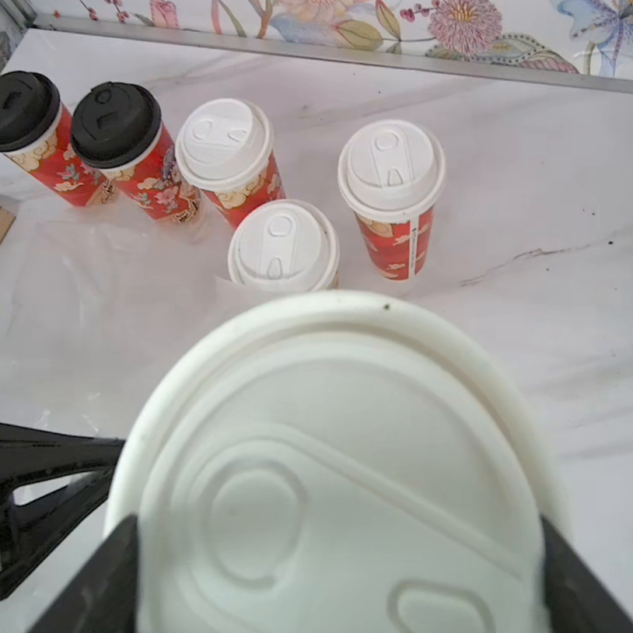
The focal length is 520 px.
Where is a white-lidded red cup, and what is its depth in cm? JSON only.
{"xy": [391, 164], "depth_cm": 41.9}
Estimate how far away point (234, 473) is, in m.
0.088
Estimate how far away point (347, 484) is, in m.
0.086
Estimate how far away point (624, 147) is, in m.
0.590
